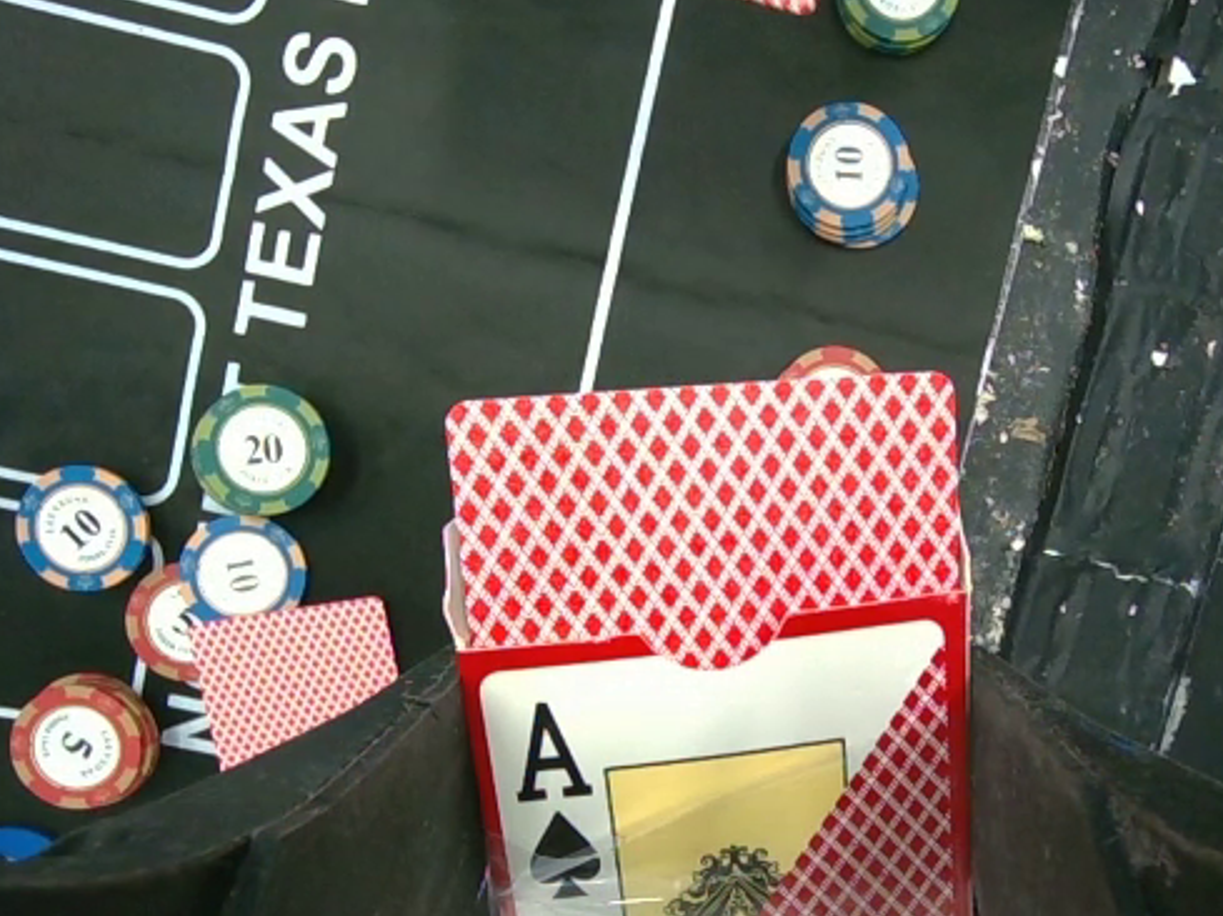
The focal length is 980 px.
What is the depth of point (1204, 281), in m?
0.35
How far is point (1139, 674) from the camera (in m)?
0.36
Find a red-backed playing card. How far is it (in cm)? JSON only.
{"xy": [286, 671], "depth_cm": 32.4}
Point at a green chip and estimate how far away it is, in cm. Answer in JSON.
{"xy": [263, 446], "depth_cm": 30.0}
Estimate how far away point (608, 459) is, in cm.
12.1
